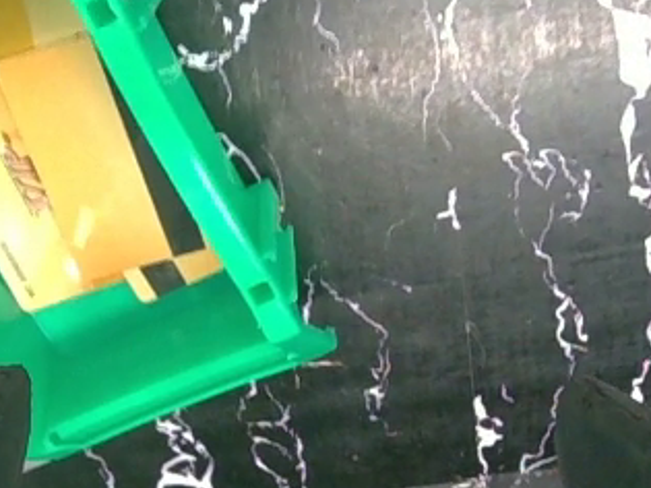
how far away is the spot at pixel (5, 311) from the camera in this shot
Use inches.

Approx. 13 inches

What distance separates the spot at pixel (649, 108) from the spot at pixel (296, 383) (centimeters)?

Approx. 17 centimeters

